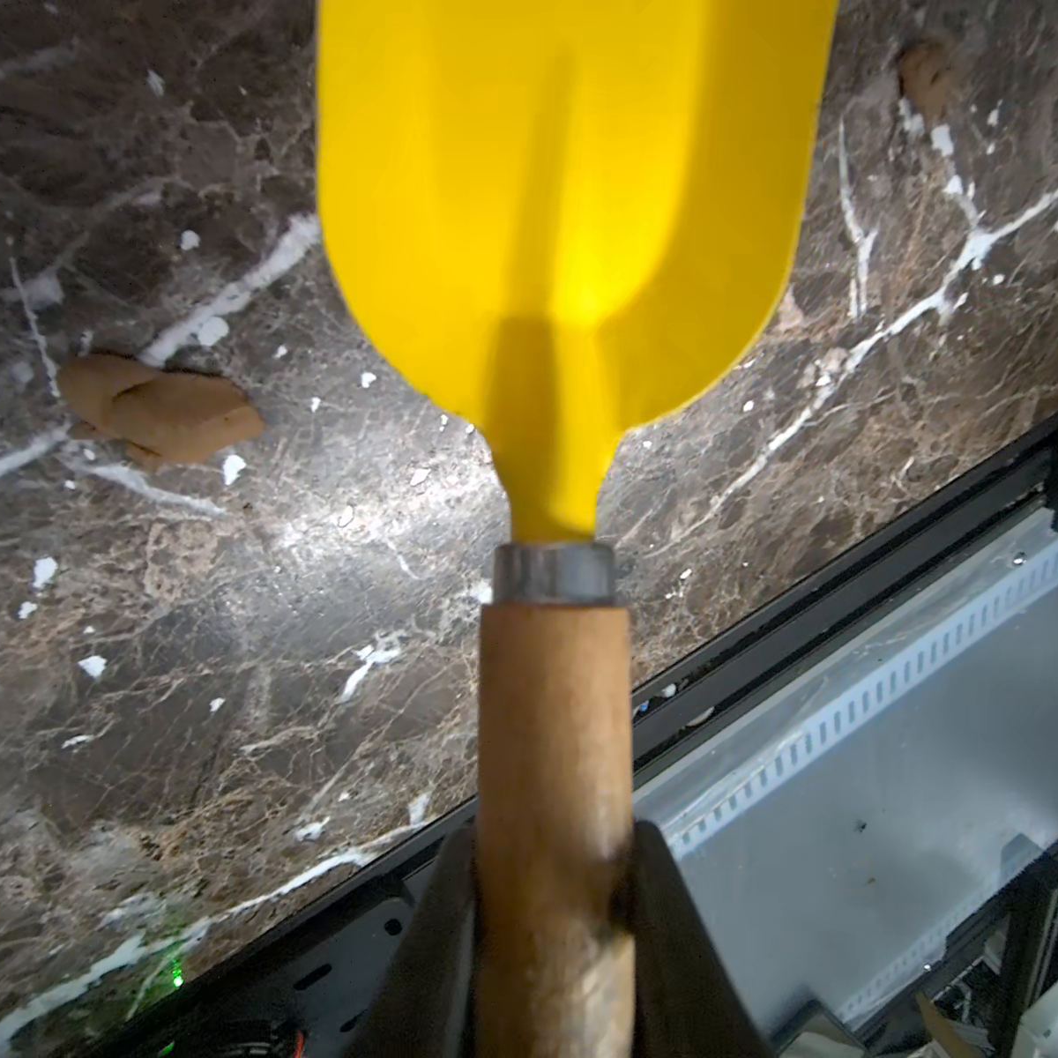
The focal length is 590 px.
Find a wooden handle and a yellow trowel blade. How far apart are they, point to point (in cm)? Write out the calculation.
Wooden handle: at (557, 957), depth ≈ 6.8 cm
Yellow trowel blade: at (563, 156), depth ≈ 8.8 cm
Gap across the image ≈ 9.7 cm
Depth gap = 8.8 - 6.8 = 2.0 cm
Straight-line distance = sqrt(gap across the image^2 + depth gap^2) = sqrt(9.7^2 + 2.0^2) = 9.9 cm
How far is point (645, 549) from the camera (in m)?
0.247
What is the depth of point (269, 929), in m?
0.238
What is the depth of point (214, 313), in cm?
15.7
